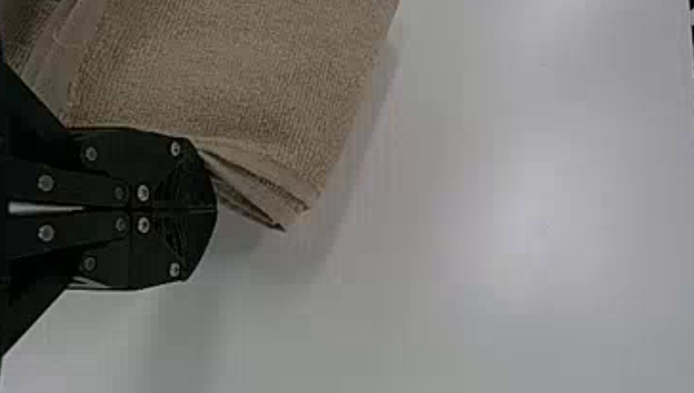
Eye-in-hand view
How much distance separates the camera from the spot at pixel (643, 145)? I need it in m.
0.328 metres

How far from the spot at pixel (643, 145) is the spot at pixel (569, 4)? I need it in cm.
14.6 centimetres

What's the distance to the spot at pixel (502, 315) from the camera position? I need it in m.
0.239 metres

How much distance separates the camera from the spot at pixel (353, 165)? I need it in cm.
25.1 centimetres

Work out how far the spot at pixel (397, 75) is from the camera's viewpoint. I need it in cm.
28.7 centimetres

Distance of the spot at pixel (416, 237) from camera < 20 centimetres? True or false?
false

